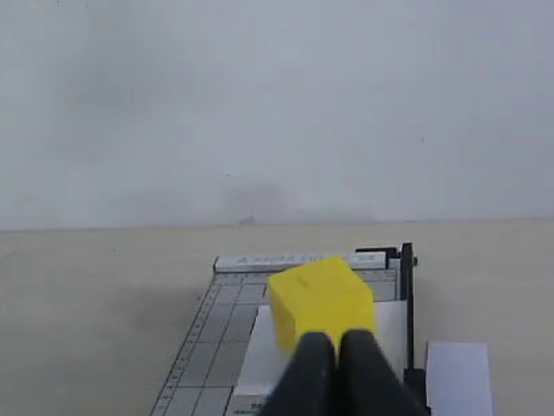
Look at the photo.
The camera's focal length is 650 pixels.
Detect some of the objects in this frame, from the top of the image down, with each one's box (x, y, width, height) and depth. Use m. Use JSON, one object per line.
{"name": "yellow cube", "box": [268, 256, 108, 96], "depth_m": 0.462}
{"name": "white paper", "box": [233, 301, 174, 95], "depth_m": 0.500}

